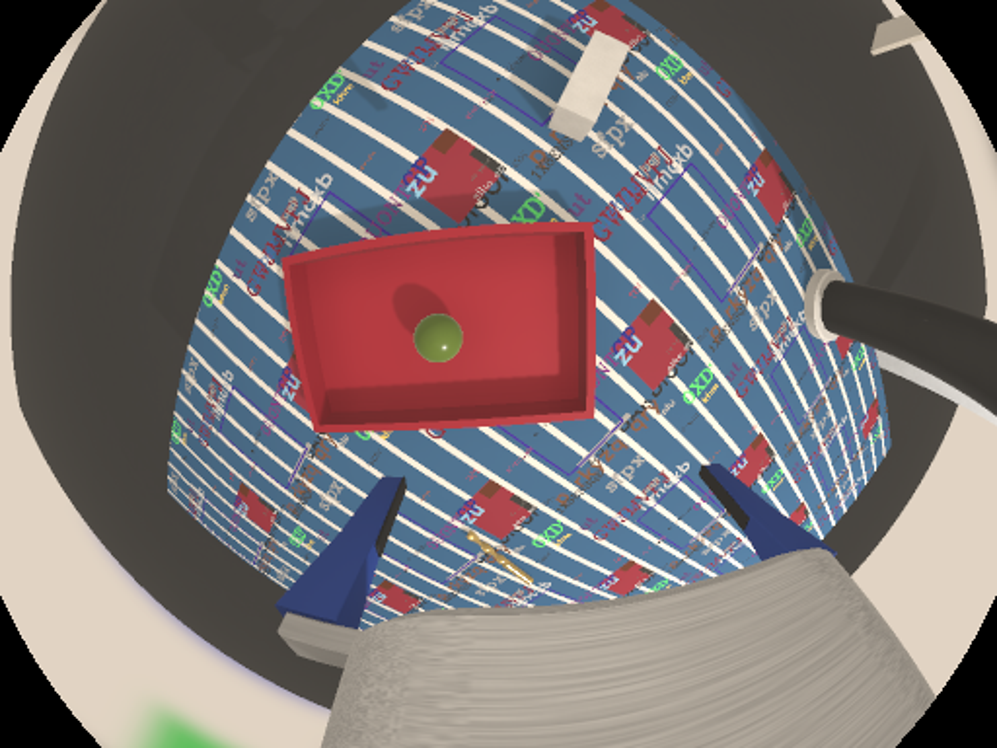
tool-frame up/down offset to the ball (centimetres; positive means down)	-1.1
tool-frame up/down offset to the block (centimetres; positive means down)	-21.3
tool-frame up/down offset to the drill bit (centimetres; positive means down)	26.4
